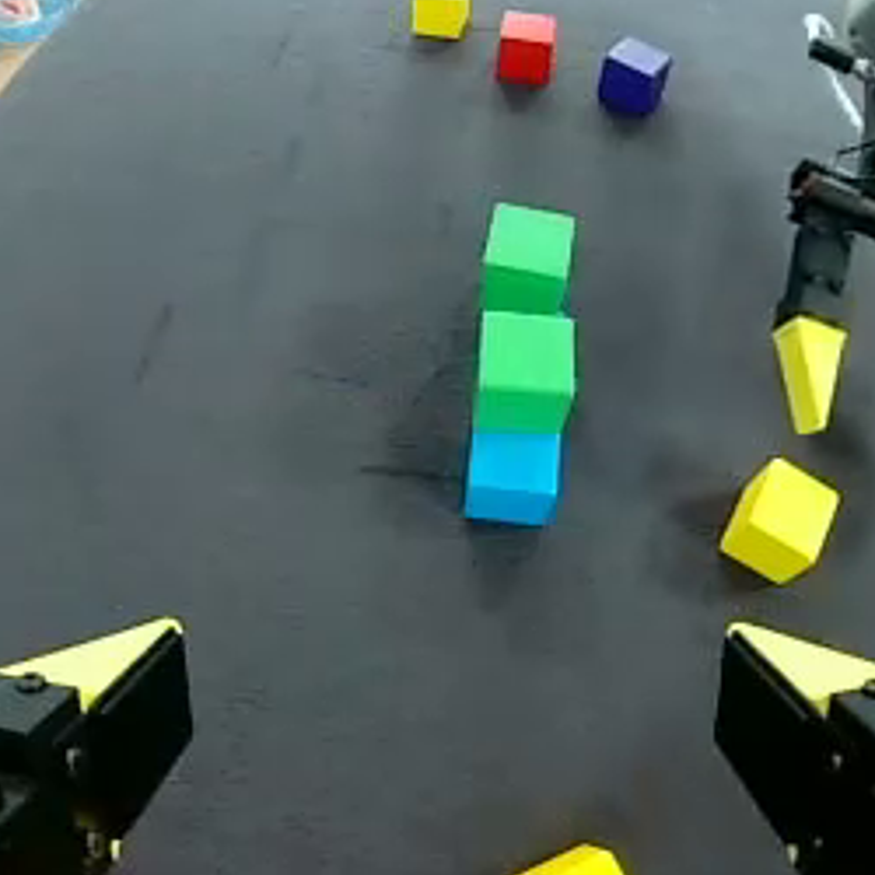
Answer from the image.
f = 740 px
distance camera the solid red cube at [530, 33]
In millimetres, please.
386 millimetres
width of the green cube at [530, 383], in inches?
1.2 inches
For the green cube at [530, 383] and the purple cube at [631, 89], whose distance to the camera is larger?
the purple cube
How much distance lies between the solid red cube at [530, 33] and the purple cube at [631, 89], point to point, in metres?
0.066 metres
